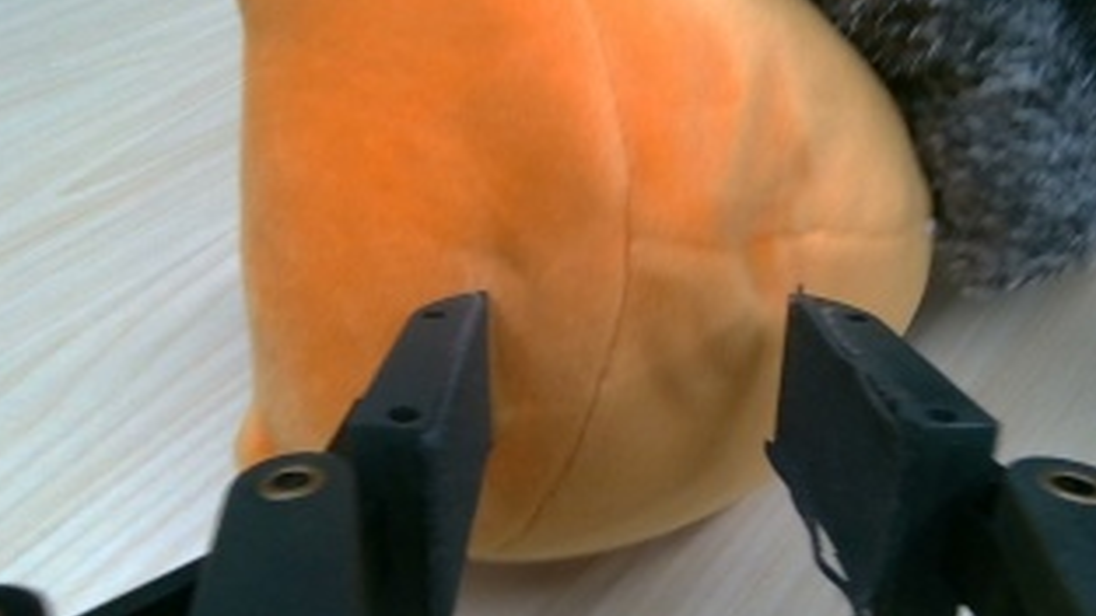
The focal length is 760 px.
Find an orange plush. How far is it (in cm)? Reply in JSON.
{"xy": [572, 124], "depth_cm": 11.4}
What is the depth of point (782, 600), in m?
0.157
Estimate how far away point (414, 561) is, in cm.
7.5
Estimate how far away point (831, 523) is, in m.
0.089
